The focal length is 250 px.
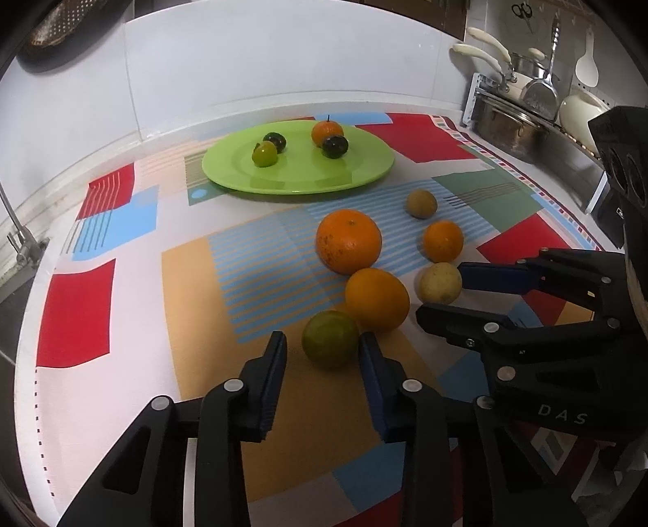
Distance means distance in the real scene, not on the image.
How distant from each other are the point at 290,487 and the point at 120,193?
1.160ft

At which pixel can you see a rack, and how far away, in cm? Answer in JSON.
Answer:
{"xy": [470, 100], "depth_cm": 46.2}

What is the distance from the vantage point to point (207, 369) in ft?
0.382

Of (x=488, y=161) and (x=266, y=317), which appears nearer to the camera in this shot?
(x=266, y=317)

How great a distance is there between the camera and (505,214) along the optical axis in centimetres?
23.9

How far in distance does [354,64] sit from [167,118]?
32.3 centimetres

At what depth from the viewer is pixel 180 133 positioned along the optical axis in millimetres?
290

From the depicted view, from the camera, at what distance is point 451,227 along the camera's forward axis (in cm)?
16.5

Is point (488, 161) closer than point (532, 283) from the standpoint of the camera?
No

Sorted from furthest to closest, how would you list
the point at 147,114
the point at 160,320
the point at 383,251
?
the point at 147,114, the point at 383,251, the point at 160,320

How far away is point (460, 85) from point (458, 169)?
393 mm

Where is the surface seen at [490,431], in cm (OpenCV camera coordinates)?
(4.8, 4.7, 4.8)

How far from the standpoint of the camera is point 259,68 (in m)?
0.289

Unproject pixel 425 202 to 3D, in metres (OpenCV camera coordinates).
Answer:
(0.087, -0.053, 0.199)

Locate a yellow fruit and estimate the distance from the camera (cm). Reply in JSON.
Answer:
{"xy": [441, 282], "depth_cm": 13.7}

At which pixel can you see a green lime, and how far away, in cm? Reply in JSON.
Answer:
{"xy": [330, 339], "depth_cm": 11.1}

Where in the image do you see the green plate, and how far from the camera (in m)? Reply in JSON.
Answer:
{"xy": [305, 175], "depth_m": 0.248}

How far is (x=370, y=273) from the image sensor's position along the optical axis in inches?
5.14

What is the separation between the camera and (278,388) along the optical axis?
0.297 ft

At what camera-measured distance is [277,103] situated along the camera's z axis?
0.343 metres

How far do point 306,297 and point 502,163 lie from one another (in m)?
0.477
